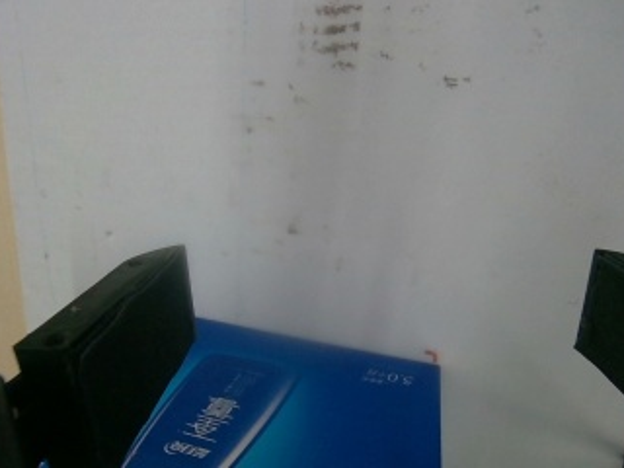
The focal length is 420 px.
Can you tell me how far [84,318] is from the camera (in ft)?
0.227

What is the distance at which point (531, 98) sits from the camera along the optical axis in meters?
0.246

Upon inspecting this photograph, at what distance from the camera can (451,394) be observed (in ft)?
1.003

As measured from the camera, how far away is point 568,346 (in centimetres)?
27.5

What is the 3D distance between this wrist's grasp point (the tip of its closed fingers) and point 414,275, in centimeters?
18.8

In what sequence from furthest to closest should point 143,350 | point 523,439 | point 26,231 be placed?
point 26,231 > point 523,439 > point 143,350

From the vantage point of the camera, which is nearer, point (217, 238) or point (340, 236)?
point (340, 236)

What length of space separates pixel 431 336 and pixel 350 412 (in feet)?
0.286

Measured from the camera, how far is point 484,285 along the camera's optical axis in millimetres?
280

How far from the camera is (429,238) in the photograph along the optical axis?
0.282 meters

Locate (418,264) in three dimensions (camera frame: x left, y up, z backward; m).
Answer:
(-0.074, -0.021, -0.288)

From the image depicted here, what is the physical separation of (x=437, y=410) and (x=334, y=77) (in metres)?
0.219

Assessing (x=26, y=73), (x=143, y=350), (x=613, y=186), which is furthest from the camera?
(x=26, y=73)

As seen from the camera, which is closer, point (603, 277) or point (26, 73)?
point (603, 277)

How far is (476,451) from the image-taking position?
31.1 centimetres

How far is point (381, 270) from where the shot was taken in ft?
0.973

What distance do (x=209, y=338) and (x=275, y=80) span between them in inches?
7.45

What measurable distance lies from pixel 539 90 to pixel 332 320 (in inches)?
8.11

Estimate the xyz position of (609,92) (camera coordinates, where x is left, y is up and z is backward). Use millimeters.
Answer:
(-174, 83, -234)

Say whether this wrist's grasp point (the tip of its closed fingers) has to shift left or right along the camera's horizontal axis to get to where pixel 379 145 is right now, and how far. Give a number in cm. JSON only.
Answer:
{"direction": "right", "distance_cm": 2.7}

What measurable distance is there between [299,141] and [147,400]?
9.10 inches

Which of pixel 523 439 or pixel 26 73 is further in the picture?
pixel 26 73

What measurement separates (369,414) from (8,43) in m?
0.370

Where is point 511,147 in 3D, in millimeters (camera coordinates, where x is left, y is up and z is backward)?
(-125, 54, -255)

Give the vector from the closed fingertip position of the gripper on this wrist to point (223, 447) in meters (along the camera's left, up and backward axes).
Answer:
(0.062, -0.101, -0.105)

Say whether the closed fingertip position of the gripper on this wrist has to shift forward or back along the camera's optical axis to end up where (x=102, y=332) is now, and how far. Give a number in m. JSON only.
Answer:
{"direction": "back", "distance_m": 0.044}

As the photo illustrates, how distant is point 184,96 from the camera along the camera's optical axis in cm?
30.5
